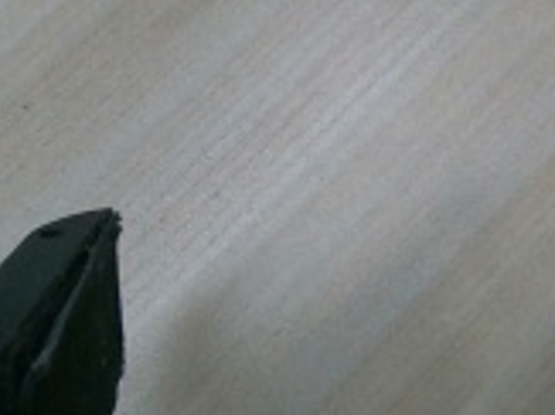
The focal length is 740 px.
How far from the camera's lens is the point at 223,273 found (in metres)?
0.128

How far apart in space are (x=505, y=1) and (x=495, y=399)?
7.3 cm

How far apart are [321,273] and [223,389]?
1.00 inches

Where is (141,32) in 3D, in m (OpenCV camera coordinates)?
(-0.026, -0.033, 0.140)

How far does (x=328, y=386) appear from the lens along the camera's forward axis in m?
0.122

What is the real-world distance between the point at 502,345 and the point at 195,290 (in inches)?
2.06

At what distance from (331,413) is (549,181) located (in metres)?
0.055

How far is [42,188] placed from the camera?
0.133 meters

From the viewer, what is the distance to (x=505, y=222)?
12.8 cm

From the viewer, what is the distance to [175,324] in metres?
0.126

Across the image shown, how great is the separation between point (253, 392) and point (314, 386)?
0.033ft

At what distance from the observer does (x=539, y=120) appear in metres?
0.132

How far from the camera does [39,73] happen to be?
0.139 metres

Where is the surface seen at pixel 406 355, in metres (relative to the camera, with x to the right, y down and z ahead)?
(0.022, 0.025, 0.123)

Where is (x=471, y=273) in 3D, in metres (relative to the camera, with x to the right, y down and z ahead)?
(0.033, 0.011, 0.126)

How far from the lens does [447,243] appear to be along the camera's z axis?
127 millimetres

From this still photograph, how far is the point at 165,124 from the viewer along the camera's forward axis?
135mm
